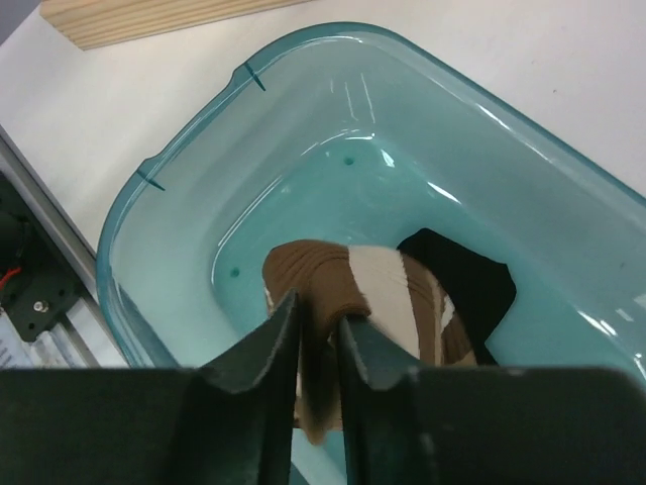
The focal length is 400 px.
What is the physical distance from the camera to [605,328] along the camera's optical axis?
0.237 m

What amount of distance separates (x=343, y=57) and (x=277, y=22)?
0.153 m

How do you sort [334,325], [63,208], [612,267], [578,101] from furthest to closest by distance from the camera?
[63,208], [578,101], [612,267], [334,325]

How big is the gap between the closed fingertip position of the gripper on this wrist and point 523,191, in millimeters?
150

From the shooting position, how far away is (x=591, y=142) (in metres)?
0.269

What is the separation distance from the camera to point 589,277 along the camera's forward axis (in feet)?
0.762

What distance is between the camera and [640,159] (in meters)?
0.259

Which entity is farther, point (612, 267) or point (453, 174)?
point (453, 174)

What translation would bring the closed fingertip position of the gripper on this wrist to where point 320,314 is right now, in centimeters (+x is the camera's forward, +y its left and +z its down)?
(-2.8, -0.2, 0.1)

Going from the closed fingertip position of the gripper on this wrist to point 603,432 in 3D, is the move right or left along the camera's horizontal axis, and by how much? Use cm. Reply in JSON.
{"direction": "right", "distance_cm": 2.4}

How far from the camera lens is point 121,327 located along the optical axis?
0.239 m

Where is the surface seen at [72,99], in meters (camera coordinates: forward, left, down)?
(0.421, 0.269, -0.155)

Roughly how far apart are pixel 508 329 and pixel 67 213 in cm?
40.1

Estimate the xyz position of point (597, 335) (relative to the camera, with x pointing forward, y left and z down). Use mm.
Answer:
(238, -169, 56)

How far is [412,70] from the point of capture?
0.231 metres

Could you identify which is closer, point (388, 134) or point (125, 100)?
point (388, 134)

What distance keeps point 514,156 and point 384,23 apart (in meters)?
0.198

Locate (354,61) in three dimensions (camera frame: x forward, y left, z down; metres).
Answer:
(0.257, -0.022, -0.119)

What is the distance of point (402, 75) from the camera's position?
241 mm

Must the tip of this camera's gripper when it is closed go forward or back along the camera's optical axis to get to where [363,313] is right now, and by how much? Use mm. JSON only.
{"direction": "back", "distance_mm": 31}

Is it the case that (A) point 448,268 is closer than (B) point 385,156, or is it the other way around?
(A) point 448,268

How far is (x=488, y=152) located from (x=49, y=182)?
412mm

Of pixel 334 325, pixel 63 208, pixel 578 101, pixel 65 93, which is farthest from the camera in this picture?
pixel 65 93

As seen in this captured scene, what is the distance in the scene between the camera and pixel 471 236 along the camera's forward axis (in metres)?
0.273

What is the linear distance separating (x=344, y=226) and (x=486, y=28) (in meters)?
0.195

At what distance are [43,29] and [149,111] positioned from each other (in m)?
0.220

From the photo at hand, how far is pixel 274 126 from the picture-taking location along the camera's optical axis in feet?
0.961
